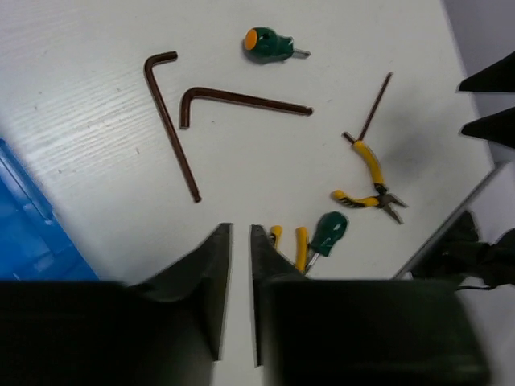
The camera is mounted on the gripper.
Q: Given that the thin brown hex key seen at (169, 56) won't move, must the stubby green-handled screwdriver seen at (331, 227) go left or right to reach it?
A: Left.
Q: Does shifting the gripper rightward move it toward the green screwdriver seen at (265, 44)?
A: Yes.
Q: Ignoring horizontal offset, is the stubby green-handled screwdriver seen at (331, 227) down or up from the green screwdriver seen at (265, 44) in the frame?
A: Down.
Q: If the thin brown hex key were slid to the stubby green-handled screwdriver seen at (331, 227), which way would it move in the image, down or up?
A: Down.
